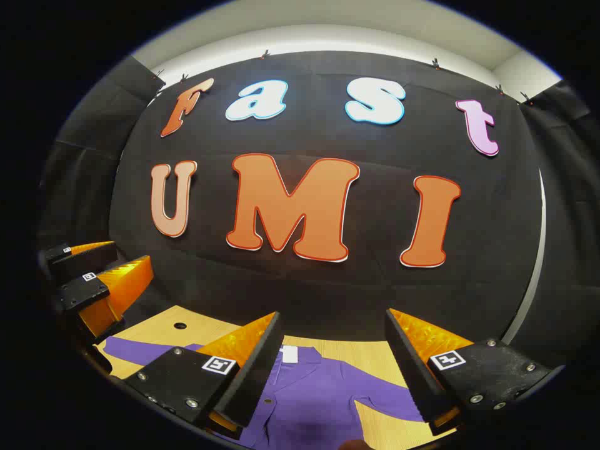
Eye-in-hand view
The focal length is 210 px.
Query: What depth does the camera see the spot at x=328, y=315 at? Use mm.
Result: 587 mm
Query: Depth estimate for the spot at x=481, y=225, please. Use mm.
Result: 440 mm
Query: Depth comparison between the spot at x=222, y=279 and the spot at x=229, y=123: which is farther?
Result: the spot at x=222, y=279
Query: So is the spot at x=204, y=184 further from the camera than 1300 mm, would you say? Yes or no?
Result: no
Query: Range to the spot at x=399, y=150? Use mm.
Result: 457 mm
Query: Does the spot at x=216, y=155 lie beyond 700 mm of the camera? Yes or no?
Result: no
